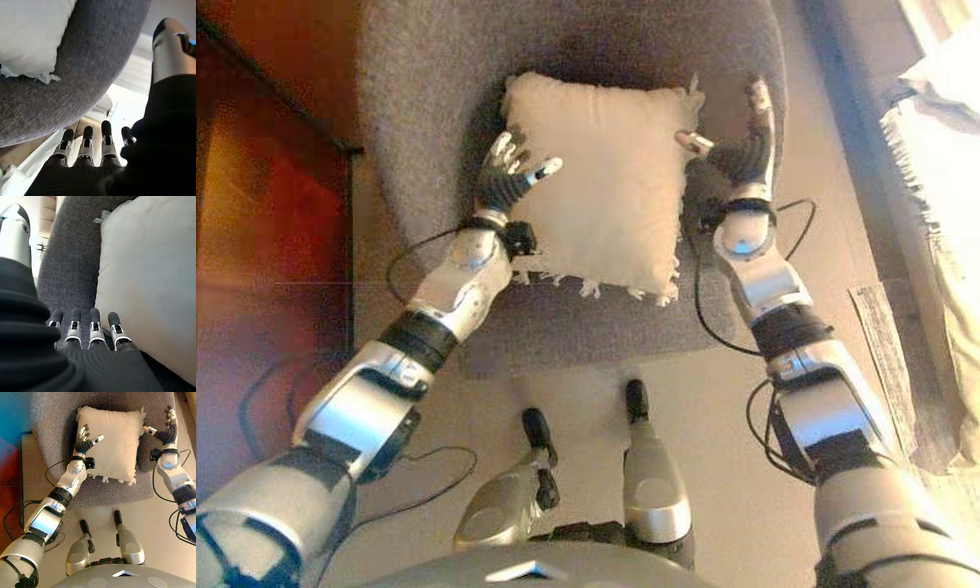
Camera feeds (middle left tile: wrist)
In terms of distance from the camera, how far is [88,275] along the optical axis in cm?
36.4

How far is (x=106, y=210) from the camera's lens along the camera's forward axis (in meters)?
0.294

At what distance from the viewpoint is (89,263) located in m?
0.360

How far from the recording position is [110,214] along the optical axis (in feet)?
0.950

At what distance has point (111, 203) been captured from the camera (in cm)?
28.4
